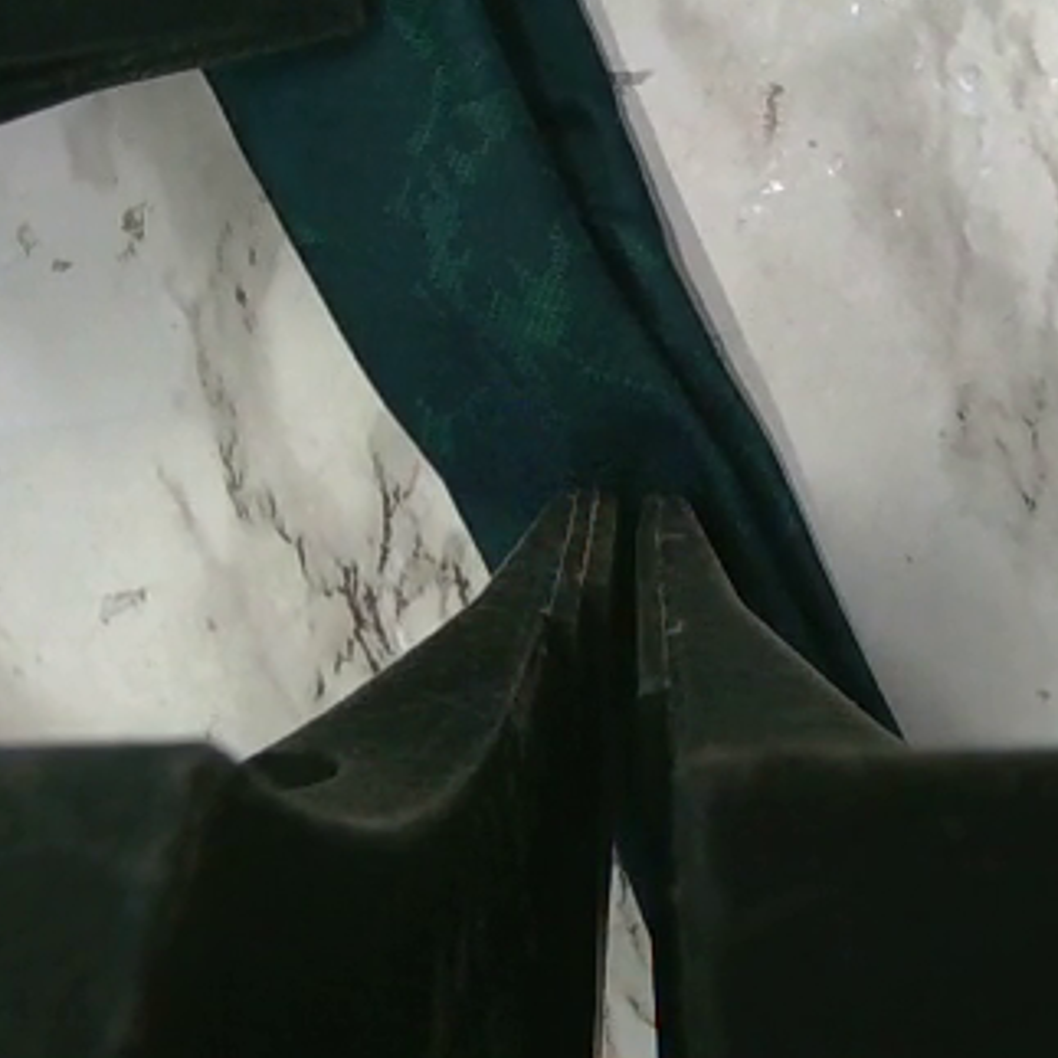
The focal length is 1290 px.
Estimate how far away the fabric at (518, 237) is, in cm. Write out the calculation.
Actual size ≈ 4.3 cm
Opposite edges: (335, 317), (645, 183)
Apparent size = √((645 − 335)² + (317 − 183)²) = 338 px
Distance = focal length × actual size / apparent size = 1290 × 4.3 / 338 = 16.4 cm
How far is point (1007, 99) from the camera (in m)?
0.140
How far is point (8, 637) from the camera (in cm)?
19.1
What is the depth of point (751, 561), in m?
0.148
